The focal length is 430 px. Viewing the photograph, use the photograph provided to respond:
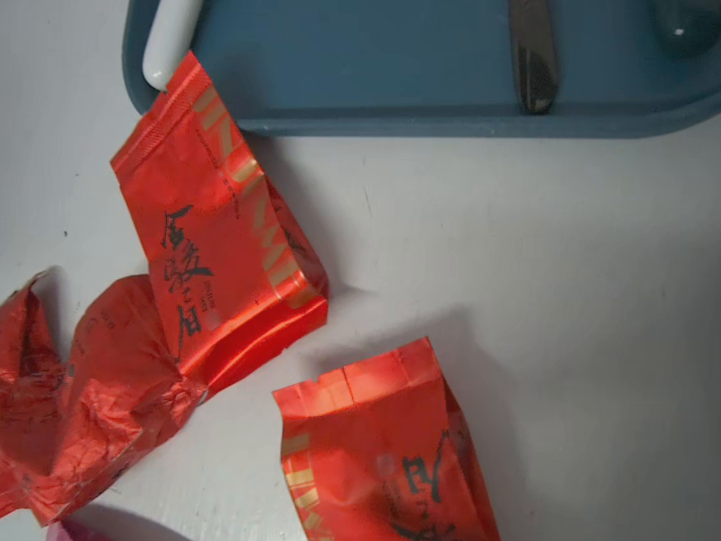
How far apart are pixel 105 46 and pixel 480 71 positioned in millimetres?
180

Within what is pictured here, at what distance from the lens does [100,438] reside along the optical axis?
14.3cm

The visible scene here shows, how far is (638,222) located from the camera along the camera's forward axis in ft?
0.38

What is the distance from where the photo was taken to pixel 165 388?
14.7 centimetres

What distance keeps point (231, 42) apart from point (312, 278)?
0.343ft

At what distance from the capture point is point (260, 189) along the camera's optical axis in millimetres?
145

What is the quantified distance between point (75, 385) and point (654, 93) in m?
0.20

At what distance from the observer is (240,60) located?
7.01 inches

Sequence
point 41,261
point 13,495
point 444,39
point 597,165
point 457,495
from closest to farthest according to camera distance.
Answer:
1. point 457,495
2. point 597,165
3. point 444,39
4. point 13,495
5. point 41,261

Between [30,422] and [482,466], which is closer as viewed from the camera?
[482,466]

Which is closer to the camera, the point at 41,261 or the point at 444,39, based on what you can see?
the point at 444,39

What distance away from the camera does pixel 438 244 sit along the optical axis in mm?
136

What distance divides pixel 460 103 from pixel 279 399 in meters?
0.10

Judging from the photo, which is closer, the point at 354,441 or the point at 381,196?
the point at 354,441

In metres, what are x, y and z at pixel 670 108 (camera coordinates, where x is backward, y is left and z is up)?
(-0.114, -0.078, 0.038)

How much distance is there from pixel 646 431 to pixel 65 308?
233 millimetres

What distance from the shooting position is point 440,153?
14.1 centimetres

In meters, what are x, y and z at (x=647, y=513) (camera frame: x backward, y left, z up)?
(-0.103, -0.073, -0.058)

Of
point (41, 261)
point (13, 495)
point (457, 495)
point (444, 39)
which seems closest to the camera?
point (457, 495)

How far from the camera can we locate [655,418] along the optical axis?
0.11m

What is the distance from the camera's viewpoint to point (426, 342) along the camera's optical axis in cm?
11.5

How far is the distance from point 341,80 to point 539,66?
0.214ft

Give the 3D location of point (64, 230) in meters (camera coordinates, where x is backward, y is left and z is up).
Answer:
(-0.209, 0.142, 0.017)
